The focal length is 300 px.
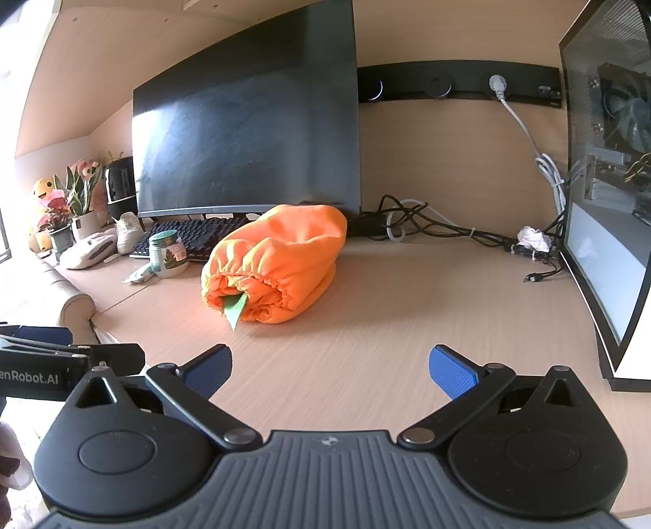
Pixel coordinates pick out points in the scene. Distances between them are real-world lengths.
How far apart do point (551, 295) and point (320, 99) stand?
47.0 cm

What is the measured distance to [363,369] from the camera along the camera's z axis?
0.960ft

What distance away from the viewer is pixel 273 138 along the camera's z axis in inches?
19.59

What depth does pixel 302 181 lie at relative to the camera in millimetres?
503

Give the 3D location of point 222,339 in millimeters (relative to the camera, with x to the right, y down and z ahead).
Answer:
(-134, 73, 355)

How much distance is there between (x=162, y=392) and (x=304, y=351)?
26.0cm

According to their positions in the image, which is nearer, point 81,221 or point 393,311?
point 393,311

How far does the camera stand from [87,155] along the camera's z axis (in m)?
1.127

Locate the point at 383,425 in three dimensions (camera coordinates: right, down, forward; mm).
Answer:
(43, 119, 227)

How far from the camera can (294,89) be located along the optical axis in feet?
1.467

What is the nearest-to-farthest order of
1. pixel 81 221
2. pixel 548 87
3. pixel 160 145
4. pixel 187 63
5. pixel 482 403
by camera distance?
pixel 482 403 < pixel 548 87 < pixel 187 63 < pixel 160 145 < pixel 81 221

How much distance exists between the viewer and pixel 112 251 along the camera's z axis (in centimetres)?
71.4

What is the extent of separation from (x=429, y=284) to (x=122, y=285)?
0.582 meters

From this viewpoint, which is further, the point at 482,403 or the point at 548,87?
the point at 548,87

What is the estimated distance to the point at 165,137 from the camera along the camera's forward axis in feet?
2.025

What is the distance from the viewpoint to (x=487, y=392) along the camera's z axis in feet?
0.238

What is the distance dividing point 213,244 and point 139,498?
0.601 metres

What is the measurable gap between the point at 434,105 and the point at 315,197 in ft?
1.011

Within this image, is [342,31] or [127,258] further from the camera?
[127,258]

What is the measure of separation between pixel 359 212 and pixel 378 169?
0.193 m

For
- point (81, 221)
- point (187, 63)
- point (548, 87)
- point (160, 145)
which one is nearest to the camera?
point (548, 87)

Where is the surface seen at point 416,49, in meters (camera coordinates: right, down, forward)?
(0.169, -0.458, 0.462)

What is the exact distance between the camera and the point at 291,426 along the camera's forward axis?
0.773ft
